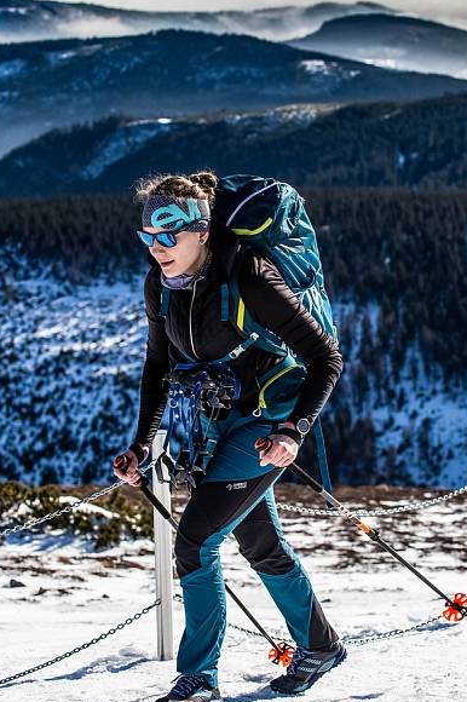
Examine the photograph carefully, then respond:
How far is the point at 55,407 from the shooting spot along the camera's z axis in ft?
137

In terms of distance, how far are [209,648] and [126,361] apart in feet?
125

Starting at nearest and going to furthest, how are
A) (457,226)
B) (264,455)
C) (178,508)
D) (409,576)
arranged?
(264,455)
(409,576)
(178,508)
(457,226)

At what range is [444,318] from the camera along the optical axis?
143 ft

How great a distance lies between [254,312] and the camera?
571cm

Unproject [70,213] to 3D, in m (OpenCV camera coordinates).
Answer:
(-6.75, -5.70, 57.70)

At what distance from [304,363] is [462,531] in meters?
9.46

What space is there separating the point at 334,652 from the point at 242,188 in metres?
2.18

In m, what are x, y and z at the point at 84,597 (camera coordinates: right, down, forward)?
(-1.20, 1.97, 11.15)

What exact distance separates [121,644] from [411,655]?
1830mm

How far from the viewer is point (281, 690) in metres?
6.41

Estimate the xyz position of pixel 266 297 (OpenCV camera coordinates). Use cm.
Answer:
(14, -22, 566)

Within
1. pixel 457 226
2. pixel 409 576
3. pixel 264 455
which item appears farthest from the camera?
pixel 457 226

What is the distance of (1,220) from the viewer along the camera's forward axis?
5647cm

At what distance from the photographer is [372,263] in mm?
48240

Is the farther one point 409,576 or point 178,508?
point 178,508

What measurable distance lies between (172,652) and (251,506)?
202cm

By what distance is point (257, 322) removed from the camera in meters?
5.78

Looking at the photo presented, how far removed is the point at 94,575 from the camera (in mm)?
12255

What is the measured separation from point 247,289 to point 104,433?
3488 centimetres

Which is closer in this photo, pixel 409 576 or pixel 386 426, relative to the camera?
pixel 409 576

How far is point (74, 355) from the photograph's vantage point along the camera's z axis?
44273mm

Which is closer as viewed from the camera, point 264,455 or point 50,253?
point 264,455
